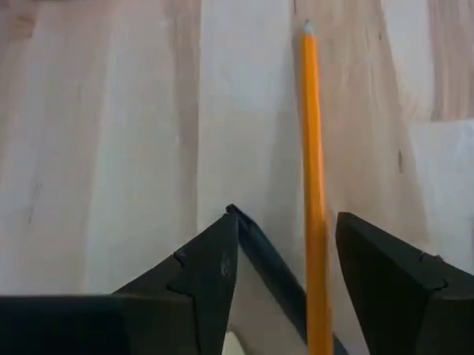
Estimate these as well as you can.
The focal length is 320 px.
Query: How far left or right of the fingertips is the orange pencil seen at [318, 307]? Reply in plain English.
Result: Centering the tool tip on the orange pencil seen at [318, 307] calls for a sideways translation of 0.3 inches right.
Query: Homework: given the wrist camera view, must the robot's hand move up or down to point directly at the orange pencil seen at [318, 307]? Reply in plain English.
Result: Aiming the end effector at the orange pencil seen at [318, 307] requires, in the camera image, a move down.
